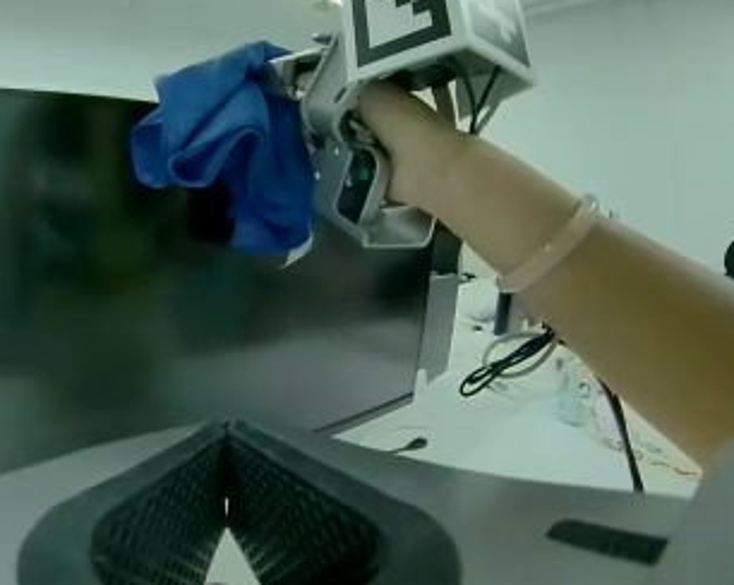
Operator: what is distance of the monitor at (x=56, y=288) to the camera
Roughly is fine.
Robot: 192 mm
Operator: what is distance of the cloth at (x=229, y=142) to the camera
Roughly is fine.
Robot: 213 mm
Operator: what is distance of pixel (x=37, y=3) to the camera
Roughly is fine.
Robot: 1440 mm
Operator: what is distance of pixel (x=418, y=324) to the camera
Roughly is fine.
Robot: 549 mm
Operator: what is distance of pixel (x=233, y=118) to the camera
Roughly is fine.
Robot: 213 mm
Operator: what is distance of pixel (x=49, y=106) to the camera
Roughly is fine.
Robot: 159 mm
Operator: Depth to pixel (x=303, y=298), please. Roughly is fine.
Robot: 372 mm
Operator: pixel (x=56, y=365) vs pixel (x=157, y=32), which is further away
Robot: pixel (x=157, y=32)
